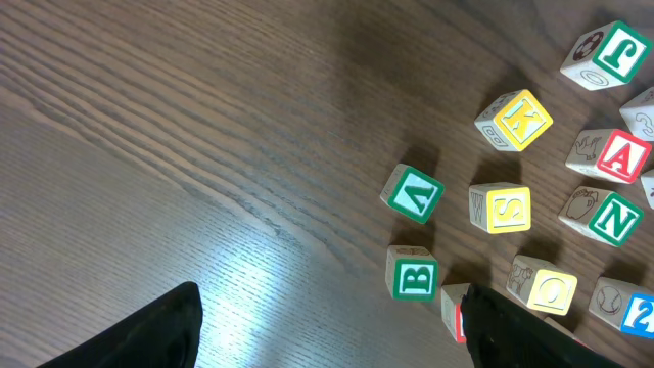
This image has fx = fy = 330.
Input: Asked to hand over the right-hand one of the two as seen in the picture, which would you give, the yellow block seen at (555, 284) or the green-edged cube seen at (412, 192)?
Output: the yellow block
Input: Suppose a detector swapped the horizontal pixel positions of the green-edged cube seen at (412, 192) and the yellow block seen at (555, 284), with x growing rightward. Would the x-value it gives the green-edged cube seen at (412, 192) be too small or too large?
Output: too large
